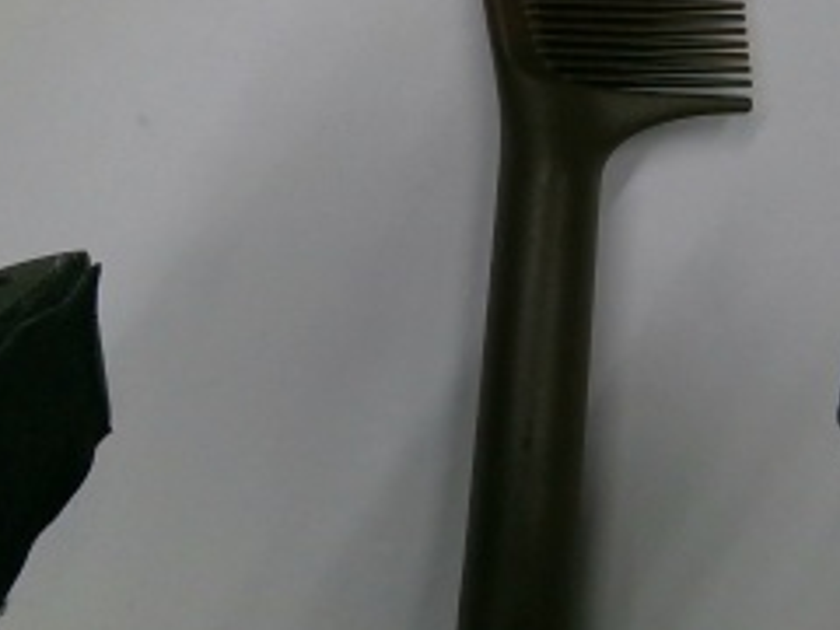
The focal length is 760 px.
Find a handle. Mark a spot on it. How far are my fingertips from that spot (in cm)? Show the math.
Where the fingertips would meet: at (488, 290), depth ≈ 11.2 cm
Handle: at (537, 355), depth ≈ 12.6 cm
Forward = object depth - fingertip depth = 12.6 - 11.2 = 1.4 cm
Right of the fingertips ≈ 1.0 cm
Down from the fingertips ≈ 1.1 cm
Distance = √(forward² + right² + down²) = √(1.4² + 1.0² + 1.1²) = 2.0 cm
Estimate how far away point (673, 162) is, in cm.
14.4
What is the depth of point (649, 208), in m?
0.14
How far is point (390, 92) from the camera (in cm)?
15.9
